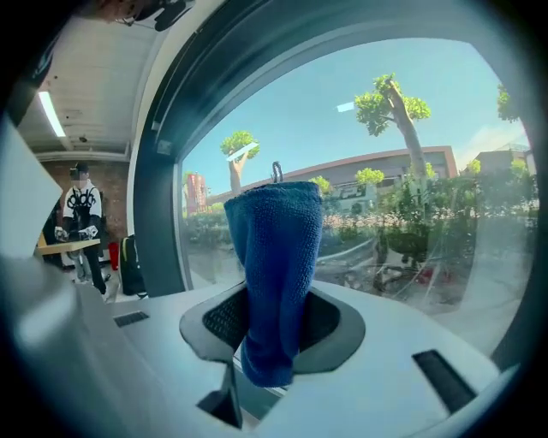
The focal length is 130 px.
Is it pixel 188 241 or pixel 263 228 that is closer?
pixel 263 228

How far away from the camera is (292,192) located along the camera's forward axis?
76 mm

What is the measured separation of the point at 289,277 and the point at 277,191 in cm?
5.2

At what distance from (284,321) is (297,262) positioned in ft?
0.141

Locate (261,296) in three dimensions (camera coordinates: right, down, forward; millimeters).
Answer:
(-8, 49, 72)

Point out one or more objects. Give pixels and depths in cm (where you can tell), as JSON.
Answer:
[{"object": "glass", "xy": [402, 171]}, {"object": "person", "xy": [80, 213]}, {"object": "cloth", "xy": [276, 257], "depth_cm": 7.2}]

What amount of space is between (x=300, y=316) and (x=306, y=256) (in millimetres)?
42

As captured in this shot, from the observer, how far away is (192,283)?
34.2cm

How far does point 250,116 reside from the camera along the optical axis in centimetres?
18.3

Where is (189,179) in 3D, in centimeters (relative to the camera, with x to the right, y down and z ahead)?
(-22.9, -10.3, 30.8)

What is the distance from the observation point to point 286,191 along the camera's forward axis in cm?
7.7

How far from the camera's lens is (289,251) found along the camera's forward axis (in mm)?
72

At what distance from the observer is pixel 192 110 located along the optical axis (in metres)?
0.187

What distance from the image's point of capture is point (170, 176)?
32.9cm

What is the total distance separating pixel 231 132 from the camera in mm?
211

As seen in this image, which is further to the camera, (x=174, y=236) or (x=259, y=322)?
(x=174, y=236)

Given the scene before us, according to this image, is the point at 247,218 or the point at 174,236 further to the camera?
the point at 174,236
